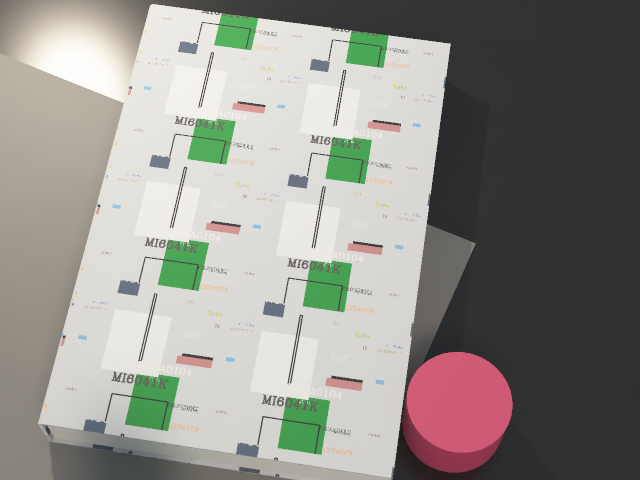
In this picture, how far from the camera is pixel (x=151, y=123) (millimetres)? Number only.
658
Find the distance between the cylinder located at (x=456, y=411) and the camera. [millimetres] Number only.
585
Estimate, in the real 3D scene, the distance from the cylinder located at (x=456, y=411) to the book located at (x=255, y=250). [millimetres] Number only.
129
how far away is the book located at (x=255, y=250) from the camera in this shot
[millimetres] Number only.
625
Which is at a greater distance from the camera, pixel (x=209, y=20) or pixel (x=506, y=391)?
pixel (x=209, y=20)
